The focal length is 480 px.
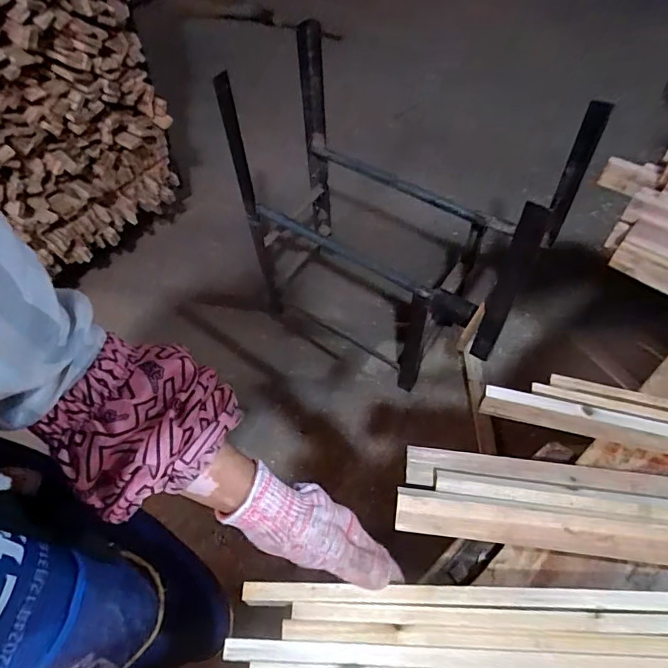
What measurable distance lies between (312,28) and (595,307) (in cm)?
104.9

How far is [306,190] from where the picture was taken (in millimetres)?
1733

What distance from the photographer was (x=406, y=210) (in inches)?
64.56

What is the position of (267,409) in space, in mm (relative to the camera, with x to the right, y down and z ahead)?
(-179, 202, 1290)

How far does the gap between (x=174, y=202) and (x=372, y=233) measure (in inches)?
24.80

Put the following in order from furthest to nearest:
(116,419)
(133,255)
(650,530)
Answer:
(133,255) → (650,530) → (116,419)

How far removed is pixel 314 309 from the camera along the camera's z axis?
1461 millimetres

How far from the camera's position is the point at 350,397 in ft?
4.362

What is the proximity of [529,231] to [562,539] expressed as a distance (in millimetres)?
466

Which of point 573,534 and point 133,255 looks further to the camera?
point 133,255

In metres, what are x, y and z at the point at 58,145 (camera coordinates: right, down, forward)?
(-0.680, -0.465, 1.155)

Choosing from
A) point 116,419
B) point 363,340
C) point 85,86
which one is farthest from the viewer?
point 363,340

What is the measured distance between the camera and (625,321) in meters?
1.336

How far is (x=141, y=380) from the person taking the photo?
33.8 centimetres

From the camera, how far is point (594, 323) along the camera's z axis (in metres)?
1.373

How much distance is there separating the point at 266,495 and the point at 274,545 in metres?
0.044

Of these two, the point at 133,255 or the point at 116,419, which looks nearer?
the point at 116,419

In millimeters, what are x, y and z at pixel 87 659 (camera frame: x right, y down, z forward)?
(-203, 267, 393)

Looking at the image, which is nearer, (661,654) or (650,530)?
(661,654)

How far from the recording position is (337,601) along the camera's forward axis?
0.417 m

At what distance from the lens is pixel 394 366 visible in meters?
1.343

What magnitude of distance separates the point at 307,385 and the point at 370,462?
276mm

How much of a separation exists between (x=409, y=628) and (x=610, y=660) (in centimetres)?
15.8
